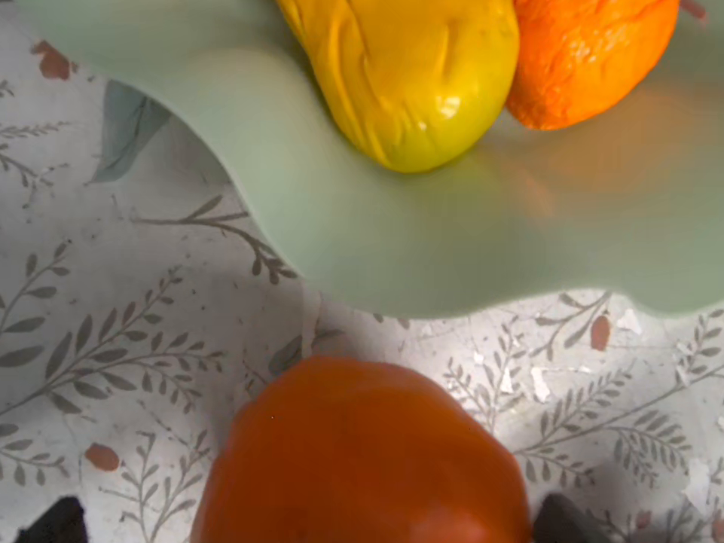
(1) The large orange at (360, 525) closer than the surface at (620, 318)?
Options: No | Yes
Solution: Yes
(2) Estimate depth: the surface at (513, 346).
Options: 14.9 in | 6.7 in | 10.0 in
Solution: 6.7 in
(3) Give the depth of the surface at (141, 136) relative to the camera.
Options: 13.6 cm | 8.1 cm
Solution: 13.6 cm
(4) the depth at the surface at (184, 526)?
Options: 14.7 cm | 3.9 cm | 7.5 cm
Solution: 14.7 cm
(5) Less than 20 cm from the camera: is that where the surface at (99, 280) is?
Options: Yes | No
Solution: Yes
